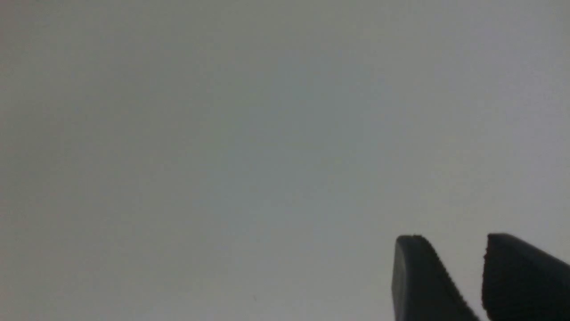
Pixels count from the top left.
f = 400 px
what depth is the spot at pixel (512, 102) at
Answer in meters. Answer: 0.363 m.
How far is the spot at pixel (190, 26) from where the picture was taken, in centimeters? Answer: 38.0 cm or so.
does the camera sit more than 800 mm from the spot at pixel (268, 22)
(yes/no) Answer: No
